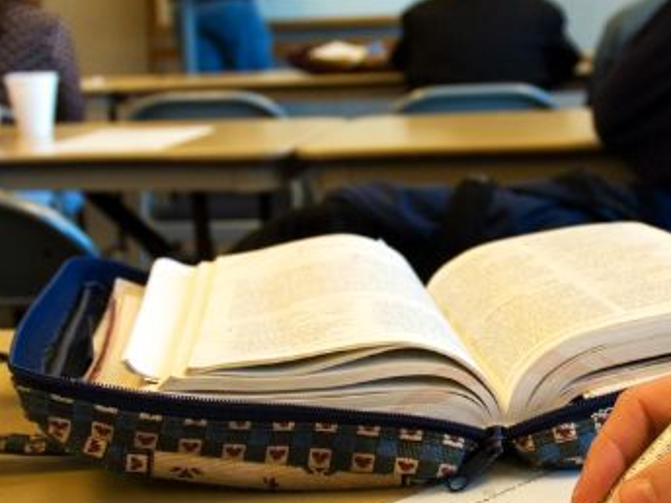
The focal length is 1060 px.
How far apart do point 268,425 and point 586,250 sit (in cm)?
31

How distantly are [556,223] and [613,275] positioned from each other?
2.49 ft

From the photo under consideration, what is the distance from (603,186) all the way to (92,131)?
1.27 metres

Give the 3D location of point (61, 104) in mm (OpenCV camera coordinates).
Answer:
(-746, -401, 2870)

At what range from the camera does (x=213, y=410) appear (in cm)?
57

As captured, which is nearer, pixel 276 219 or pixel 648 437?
pixel 648 437

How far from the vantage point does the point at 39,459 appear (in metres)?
0.66

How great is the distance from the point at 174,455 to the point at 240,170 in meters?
1.46

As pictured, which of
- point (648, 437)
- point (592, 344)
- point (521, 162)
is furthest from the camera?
point (521, 162)

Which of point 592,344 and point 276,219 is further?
point 276,219

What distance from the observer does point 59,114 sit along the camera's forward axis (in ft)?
9.50

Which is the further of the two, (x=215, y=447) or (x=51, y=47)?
(x=51, y=47)

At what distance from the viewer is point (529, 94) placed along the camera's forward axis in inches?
121

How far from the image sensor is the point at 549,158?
2017mm

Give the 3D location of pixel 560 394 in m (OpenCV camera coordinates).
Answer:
(0.13, 0.08, 0.62)

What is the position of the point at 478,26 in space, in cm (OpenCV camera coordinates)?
(49, -77, 358)

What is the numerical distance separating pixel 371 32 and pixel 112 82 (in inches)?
116

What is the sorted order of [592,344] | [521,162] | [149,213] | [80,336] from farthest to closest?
[149,213], [521,162], [80,336], [592,344]

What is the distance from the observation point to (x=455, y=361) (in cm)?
59

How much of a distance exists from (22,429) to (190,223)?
357 cm

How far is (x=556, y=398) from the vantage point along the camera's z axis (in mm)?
624

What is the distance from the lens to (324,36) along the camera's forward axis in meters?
6.77

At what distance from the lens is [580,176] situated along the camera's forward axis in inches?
62.4
